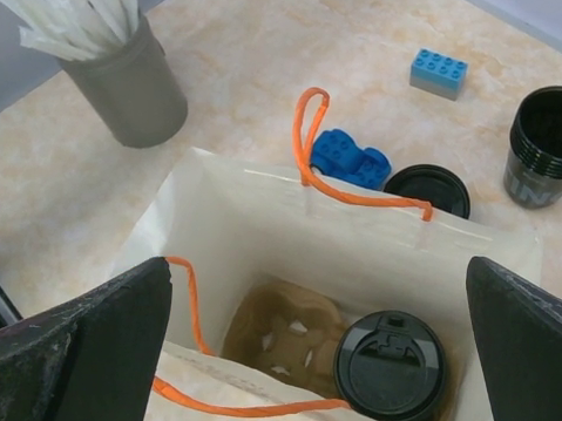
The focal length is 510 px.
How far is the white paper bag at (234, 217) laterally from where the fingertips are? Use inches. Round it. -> Estimate: 3 inches to the left.
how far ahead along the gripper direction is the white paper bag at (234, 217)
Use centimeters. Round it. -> Roughly 16 centimeters ahead of the tips.
